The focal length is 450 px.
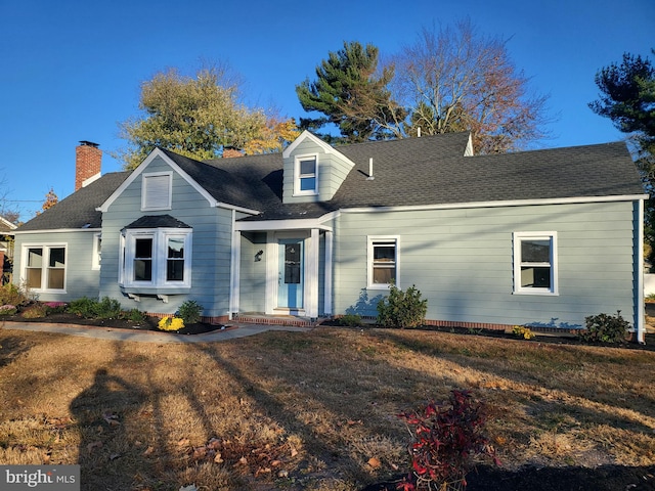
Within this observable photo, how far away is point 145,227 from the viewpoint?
13023 millimetres

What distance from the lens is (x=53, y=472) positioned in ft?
12.3

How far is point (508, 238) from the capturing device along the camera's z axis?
11633 millimetres

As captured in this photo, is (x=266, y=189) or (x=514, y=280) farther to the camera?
(x=266, y=189)

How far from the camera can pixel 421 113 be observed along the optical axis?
28.7 metres

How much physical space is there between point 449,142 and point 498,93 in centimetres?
1481

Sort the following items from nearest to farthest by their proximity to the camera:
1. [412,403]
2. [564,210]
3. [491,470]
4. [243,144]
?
[491,470] < [412,403] < [564,210] < [243,144]

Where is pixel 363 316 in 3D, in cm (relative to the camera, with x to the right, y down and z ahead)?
(104, 203, 1296)

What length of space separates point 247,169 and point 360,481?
15.5 m

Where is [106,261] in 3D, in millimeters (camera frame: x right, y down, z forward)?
(-7012, 504, 14422)

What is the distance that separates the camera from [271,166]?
17938 mm

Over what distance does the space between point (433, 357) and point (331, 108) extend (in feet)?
89.3

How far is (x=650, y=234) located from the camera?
71.8ft

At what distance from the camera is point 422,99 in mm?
29625

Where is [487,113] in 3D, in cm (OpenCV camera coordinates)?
(1011, -837, 2864)

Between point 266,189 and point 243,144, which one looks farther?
point 243,144

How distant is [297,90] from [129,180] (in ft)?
74.2

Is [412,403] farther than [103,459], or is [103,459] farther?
[412,403]

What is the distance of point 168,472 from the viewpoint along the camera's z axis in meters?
3.79

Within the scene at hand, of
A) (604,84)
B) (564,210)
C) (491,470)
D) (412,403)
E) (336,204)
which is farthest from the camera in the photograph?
(604,84)

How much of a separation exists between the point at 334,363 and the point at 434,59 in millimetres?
26319

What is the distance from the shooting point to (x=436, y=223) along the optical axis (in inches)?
491

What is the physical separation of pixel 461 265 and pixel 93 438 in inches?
383
